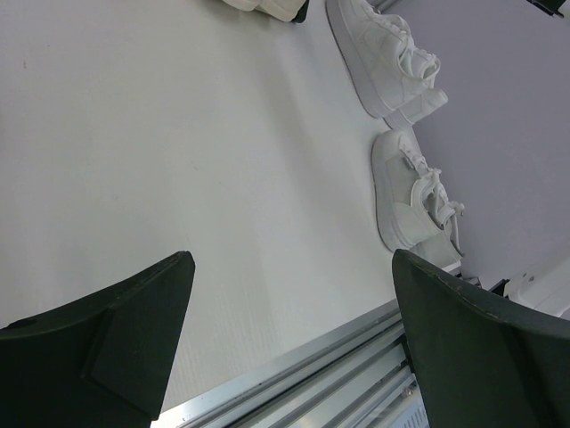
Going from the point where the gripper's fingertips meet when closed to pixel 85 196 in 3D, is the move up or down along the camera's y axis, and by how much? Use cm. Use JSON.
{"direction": "up", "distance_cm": 3.3}

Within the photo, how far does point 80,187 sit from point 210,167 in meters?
0.125

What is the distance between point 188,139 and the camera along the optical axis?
344 mm

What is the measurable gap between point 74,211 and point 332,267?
0.962 ft

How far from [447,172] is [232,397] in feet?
2.414

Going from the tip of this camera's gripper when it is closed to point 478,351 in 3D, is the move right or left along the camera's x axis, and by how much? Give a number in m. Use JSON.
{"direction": "right", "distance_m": 0.043}

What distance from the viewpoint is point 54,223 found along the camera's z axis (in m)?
0.240

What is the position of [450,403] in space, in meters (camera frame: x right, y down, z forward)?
(0.044, 0.052, 0.094)

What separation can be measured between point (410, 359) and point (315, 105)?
401 mm

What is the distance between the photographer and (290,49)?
0.538 meters

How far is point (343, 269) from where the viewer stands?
456 millimetres

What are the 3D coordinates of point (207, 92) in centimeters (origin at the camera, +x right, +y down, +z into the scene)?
(-9.1, -13.5, 38.3)

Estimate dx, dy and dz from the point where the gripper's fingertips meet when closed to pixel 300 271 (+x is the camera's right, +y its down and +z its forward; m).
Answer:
(0.011, 0.046, 0.249)

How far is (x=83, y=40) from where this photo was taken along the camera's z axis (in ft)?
0.980

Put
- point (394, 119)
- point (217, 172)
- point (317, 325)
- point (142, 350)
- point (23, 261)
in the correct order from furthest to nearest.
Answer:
point (394, 119) → point (317, 325) → point (217, 172) → point (23, 261) → point (142, 350)

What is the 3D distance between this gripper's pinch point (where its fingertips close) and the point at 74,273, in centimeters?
17.6

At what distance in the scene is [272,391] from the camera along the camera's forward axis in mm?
327

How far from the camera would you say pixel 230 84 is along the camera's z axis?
41.3cm

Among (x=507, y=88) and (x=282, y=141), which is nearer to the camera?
(x=282, y=141)

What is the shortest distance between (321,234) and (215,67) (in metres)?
0.239

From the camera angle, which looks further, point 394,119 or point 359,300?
point 394,119

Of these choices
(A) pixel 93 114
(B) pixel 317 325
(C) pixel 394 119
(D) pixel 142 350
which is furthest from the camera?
(C) pixel 394 119

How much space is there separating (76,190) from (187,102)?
150 millimetres

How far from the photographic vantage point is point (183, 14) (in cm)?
39.4

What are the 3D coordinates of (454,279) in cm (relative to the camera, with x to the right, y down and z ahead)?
(5.1, 2.0, 10.6)

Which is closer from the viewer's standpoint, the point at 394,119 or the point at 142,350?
the point at 142,350

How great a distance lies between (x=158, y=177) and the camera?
30.8 centimetres
